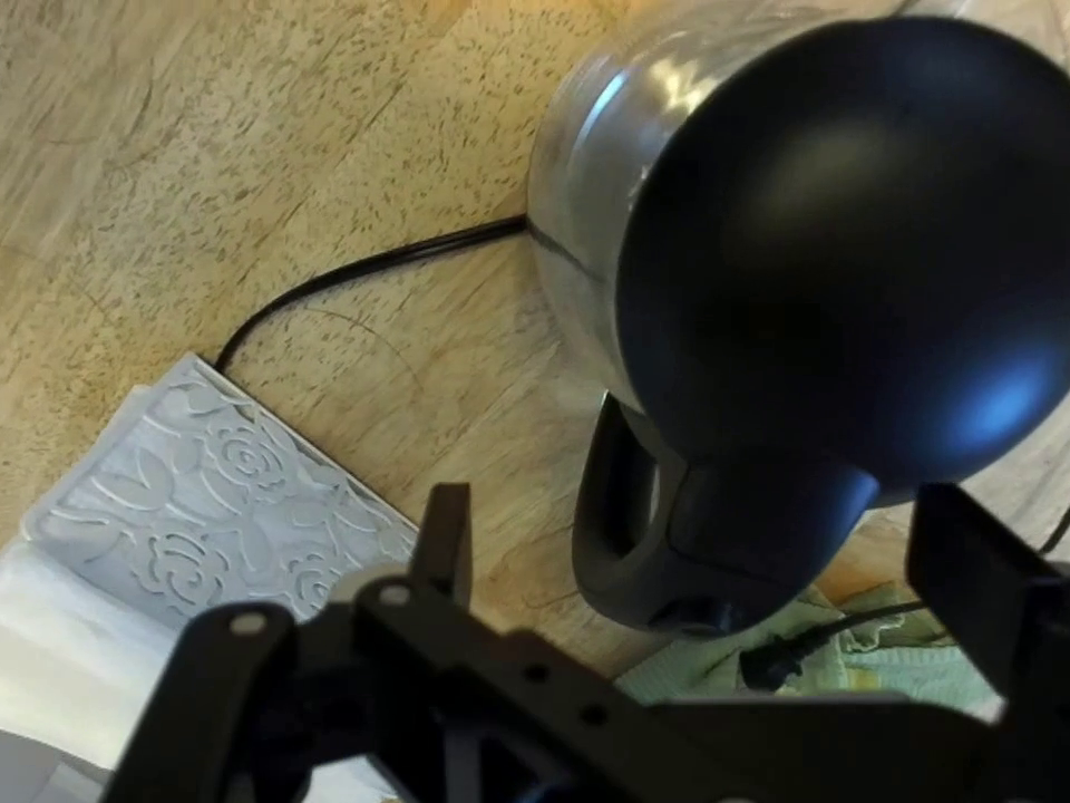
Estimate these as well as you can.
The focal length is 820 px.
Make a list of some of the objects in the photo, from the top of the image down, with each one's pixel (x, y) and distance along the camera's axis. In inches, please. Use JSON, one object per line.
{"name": "black power cord", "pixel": [488, 232], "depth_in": 14.5}
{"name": "white embossed napkin holder", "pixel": [195, 497], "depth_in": 12.5}
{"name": "green cloth", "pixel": [911, 655], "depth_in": 17.1}

